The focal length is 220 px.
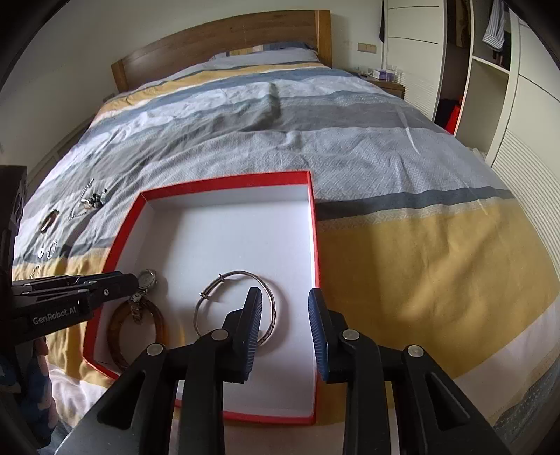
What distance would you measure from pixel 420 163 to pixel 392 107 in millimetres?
251

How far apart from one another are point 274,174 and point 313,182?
59mm

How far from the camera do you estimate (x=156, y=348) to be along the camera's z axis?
0.063 m

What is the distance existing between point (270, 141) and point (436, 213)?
252mm

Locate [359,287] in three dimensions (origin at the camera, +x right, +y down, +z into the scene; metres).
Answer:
(0.060, 0.039, 0.164)

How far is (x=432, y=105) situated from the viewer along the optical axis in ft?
3.072

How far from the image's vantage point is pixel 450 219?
0.620 ft

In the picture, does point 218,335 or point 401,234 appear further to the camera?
point 401,234

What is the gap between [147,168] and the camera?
1.068 feet

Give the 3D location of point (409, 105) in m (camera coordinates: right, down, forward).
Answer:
(0.338, -0.362, 0.431)

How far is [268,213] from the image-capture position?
222mm

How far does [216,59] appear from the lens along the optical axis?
1.073 meters

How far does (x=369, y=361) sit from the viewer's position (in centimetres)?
6.1

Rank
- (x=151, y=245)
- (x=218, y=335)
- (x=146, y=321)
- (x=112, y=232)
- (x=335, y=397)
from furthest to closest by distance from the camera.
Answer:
(x=112, y=232) > (x=151, y=245) > (x=146, y=321) > (x=335, y=397) > (x=218, y=335)

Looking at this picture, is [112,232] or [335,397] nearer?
[335,397]

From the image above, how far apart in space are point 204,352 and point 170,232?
19.4 centimetres

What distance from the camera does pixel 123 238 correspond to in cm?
18.9

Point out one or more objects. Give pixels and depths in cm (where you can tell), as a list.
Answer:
- watch (147, 278): 18.4 cm
- wooden headboard (224, 38)
- silver bangle (230, 276)
- box (224, 182): 21.3 cm
